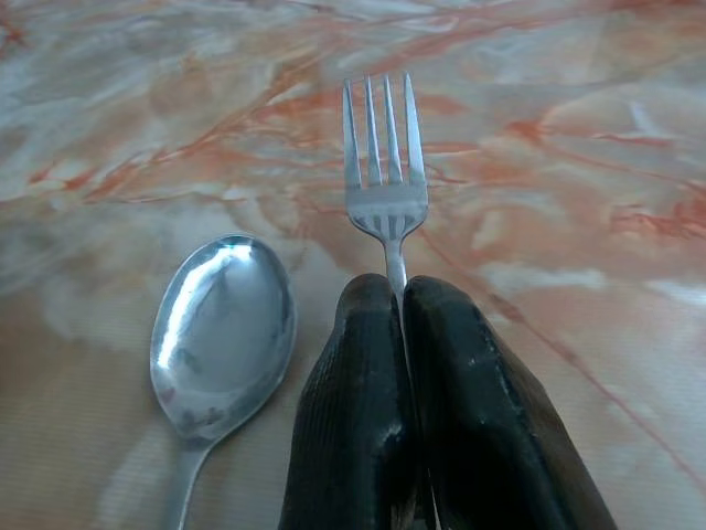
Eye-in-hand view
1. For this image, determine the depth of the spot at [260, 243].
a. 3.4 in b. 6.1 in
b
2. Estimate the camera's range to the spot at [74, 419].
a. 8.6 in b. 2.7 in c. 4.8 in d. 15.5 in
c
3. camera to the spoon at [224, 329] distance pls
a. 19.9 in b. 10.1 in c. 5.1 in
c
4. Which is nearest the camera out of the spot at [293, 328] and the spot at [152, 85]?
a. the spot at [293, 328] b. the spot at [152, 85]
a
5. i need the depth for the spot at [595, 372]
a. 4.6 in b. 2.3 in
a
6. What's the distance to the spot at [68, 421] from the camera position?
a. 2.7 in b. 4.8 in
b
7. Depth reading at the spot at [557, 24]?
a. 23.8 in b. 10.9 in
b
